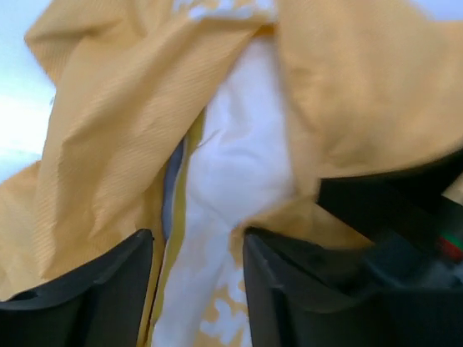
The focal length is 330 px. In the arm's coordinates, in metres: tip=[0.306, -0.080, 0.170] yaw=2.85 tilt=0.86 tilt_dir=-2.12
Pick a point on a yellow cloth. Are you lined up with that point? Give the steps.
Yellow cloth: at (380, 77)
Spot straight below the gripper: (159, 214)
Gap right in the image ≈ 0.144 m
Gap up in the image ≈ 0.101 m
Image right, in the arm's axes = (cos(yaw), sin(yaw)) = (cos(2.85), sin(2.85)) = (-0.958, 0.287)
Image up, in the arm's axes = (-sin(yaw), cos(yaw)) = (-0.287, -0.958)
Move = gap right × image right + gap up × image up = 0.144 × (-0.958, 0.287) + 0.101 × (-0.287, -0.958) = (-0.167, -0.055) m
New position = tip + move = (0.306, -0.080) + (-0.167, -0.055) = (0.139, -0.135) m
Length of the move = √((-0.167)² + (-0.055)²) = 0.176 m
Lined up (within 0.02 m)? 0.176 ≥ 0.02, so no
